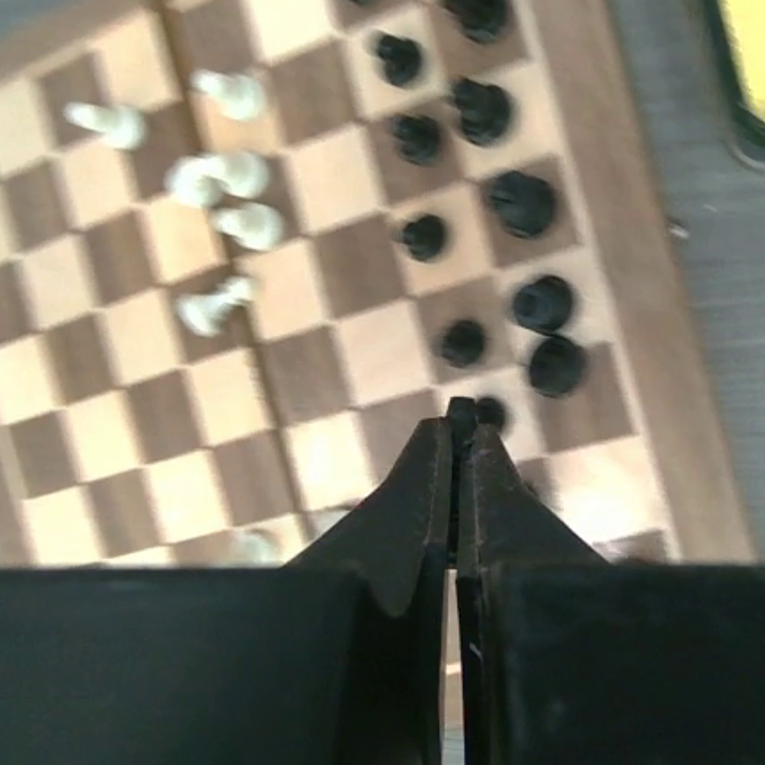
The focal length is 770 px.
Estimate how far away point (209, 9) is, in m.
0.270
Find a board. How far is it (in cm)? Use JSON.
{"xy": [155, 436], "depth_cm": 28.6}
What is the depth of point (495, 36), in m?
0.242
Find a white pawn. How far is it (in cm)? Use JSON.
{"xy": [114, 123], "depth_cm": 27.6}
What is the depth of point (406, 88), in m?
0.253
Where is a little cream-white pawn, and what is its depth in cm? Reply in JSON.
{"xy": [235, 89], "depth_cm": 26.1}
